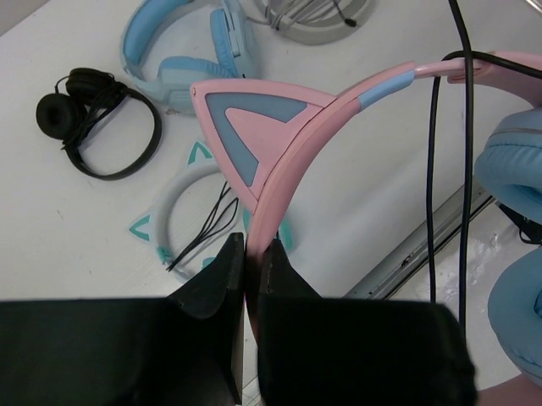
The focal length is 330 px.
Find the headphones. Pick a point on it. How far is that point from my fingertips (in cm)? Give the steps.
Where the fingertips would meet: at (257, 243), depth: about 14.9 cm
Headphones: at (64, 118), depth: about 48.0 cm
Ahead = object depth - fingertip depth = 48.0 - 14.9 = 33.1 cm
Right of the fingertips: about -29.5 cm
Down from the fingertips: about -14.4 cm
Straight-line distance = sqrt(ahead^2 + right^2 + down^2) = sqrt(33.1^2 + (-29.5)^2 + (-14.4)^2) = 46.6 cm
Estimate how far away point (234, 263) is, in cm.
10.8
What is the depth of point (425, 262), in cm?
47.8
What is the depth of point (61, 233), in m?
0.499
